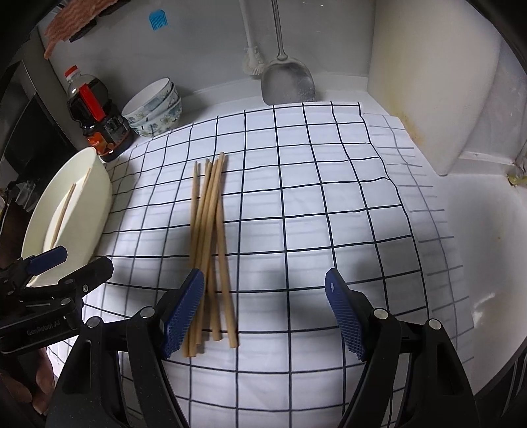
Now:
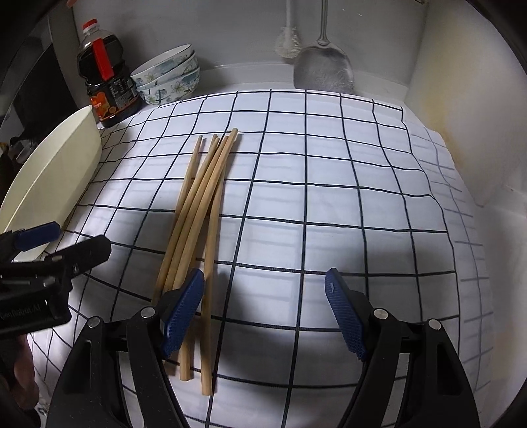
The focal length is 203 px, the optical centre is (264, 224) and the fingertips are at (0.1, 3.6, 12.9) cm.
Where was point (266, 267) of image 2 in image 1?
[260, 252]
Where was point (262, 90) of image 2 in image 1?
[238, 112]
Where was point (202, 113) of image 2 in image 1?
[192, 141]
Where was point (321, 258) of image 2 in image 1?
[299, 240]
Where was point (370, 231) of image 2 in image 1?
[334, 215]
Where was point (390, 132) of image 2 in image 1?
[349, 128]
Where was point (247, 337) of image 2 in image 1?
[255, 301]
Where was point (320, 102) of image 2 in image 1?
[287, 115]
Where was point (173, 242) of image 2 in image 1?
[194, 247]
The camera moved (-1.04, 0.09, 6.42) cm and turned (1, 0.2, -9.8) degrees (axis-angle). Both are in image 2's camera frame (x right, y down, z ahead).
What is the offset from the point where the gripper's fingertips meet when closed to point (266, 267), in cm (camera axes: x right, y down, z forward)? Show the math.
Match in image 1: (260, 252)
Lens distortion: small
With the camera's turn undone = (260, 252) rotated by (-1, -0.2, 9.8) degrees = (254, 254)
Disparity in y = 254 − 267 = -13 px
Pixels from centre = 254 − 224 = 30 px
Depth = (focal length × move down − pixels from centre × move ahead) / disparity = (203 × 0.09 − 30 × 6.42) / (-13) = (18.27 − 192.6) / (-13) = -174.33 / (-13) = 13.4 cm
Right of the camera = (x − centre x) × depth / focal length = (266 − 264) × 13.4 / 203 = 0.1 cm
Down from the camera = (y − centre y) × depth / focal length = (267 − 224) × 13.4 / 203 = 2.8 cm
From the fingertips = (right, down, depth) − fingertips = (0.1, 2.8, 13.4) − (0.1, 3.6, 12.9) = (0.0, -0.8, 0.5) cm
Between the fingers? maybe
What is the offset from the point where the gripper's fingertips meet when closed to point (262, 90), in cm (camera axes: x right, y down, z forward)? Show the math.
Match in image 1: (238, 112)
Lens distortion: too large to triangulate
Depth ≈ 23.5 cm
Right of the camera ≈ -0.3 cm
Down from the camera ≈ -18.6 cm
From the fingertips = (right, down, depth) − fingertips = (-0.3, -18.6, 23.5) − (0.1, 3.6, 12.9) = (-0.4, -22.2, 10.6) cm
Between the fingers? no
